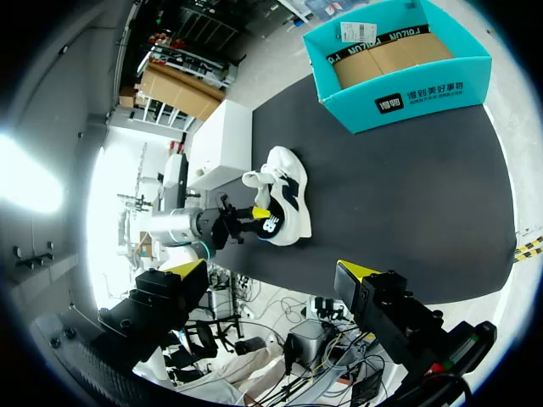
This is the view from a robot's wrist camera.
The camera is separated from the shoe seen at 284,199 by 17.1 inches.
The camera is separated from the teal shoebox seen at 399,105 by 10.1 inches.
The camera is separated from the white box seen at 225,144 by 24.1 inches.
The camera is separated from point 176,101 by 112.7 inches.
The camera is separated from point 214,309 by 67.2 inches.
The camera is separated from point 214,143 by 26.3 inches.
